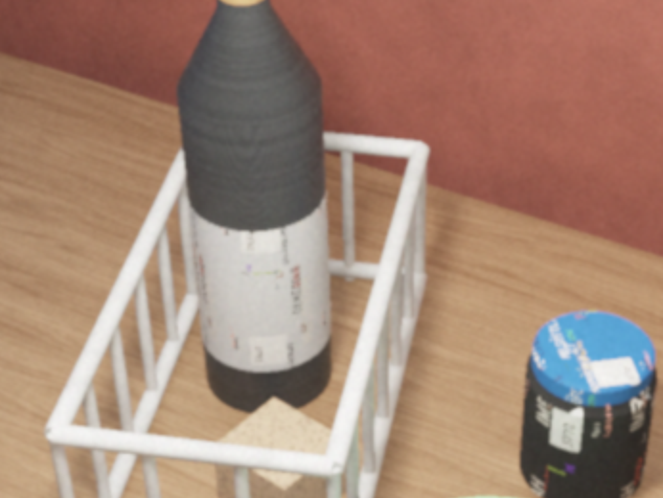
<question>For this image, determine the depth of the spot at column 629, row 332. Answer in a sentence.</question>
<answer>The photo places the spot at column 629, row 332 at a depth of 96.4 cm.</answer>
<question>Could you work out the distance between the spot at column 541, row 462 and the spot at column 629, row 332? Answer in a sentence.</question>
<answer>The actual distance between the spot at column 541, row 462 and the spot at column 629, row 332 is close to 9.9 cm.</answer>
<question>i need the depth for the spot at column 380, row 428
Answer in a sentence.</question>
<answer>The range from the camera to the spot at column 380, row 428 is 103.6 cm.</answer>
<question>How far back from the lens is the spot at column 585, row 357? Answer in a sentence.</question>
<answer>Looking through the camera, the spot at column 585, row 357 is about 94.7 cm away.</answer>
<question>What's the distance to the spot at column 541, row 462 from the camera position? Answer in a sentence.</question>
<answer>The spot at column 541, row 462 appears at a camera distance of 97.6 cm.</answer>
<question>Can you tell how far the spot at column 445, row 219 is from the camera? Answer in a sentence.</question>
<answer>The photo places the spot at column 445, row 219 at a depth of 124.2 cm.</answer>
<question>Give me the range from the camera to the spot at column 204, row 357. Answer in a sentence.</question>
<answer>Seen from the camera, the spot at column 204, row 357 lies at a depth of 111.8 cm.</answer>
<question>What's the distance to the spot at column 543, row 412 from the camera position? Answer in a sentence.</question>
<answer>In camera coordinates, the spot at column 543, row 412 has a depth of 95.1 cm.</answer>
